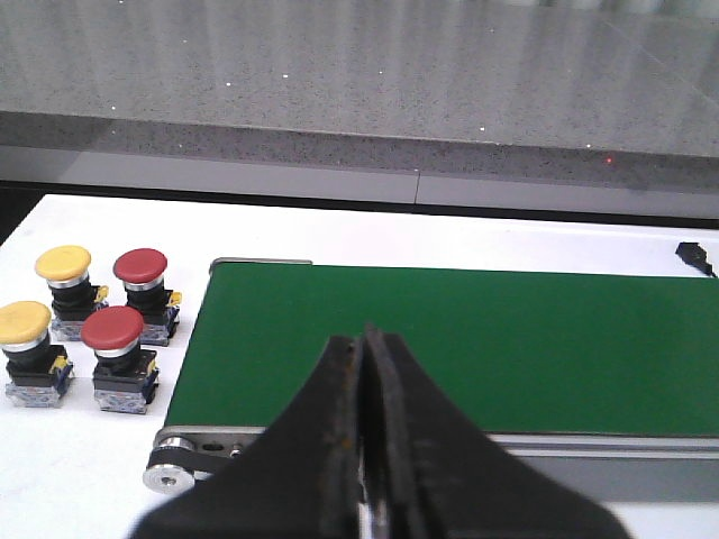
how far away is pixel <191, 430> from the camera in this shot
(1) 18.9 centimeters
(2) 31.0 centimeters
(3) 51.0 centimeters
2
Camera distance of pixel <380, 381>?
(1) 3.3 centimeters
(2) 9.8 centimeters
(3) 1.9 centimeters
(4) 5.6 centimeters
2
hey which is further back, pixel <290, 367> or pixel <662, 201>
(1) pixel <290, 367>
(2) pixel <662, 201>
2
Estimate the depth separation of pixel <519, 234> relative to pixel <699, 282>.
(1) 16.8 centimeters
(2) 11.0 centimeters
1
